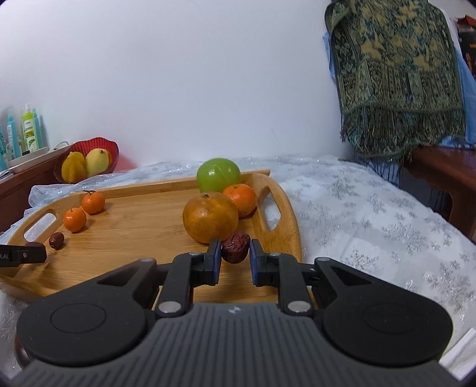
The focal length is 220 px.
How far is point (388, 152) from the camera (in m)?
0.515
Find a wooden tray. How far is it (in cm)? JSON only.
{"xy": [139, 223], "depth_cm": 26.2}
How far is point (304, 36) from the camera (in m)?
0.548
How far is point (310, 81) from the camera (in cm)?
60.4
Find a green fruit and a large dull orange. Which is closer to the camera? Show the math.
Green fruit: at (217, 174), depth ≈ 27.1 cm
Large dull orange: at (208, 215), depth ≈ 19.4 cm
Compare the depths: 19.4 < 27.1
Closer: large dull orange
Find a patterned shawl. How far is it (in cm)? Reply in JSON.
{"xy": [399, 89], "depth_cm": 48.7}
